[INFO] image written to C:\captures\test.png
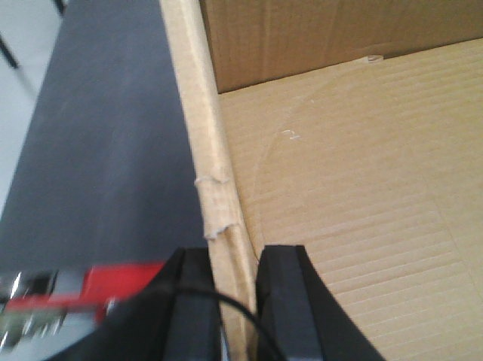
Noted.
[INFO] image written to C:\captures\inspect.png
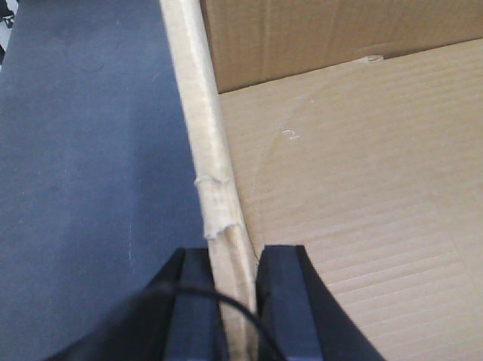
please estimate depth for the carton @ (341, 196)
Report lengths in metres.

Its depth is about 0.289 meters.

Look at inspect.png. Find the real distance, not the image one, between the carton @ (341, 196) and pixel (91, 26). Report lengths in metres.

They're about 0.627 meters apart.

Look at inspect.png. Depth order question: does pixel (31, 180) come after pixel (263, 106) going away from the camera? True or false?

True.

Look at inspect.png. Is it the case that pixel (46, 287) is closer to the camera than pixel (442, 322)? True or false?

False.

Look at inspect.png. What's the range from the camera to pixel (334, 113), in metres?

Approximately 0.318 meters.

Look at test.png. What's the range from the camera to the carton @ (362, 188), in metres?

Somewhere near 0.291 meters.

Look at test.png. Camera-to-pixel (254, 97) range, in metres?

It's about 0.327 meters away.

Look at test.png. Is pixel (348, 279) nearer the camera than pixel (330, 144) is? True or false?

True.

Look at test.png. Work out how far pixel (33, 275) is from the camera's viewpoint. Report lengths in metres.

Looks like 0.496 meters.

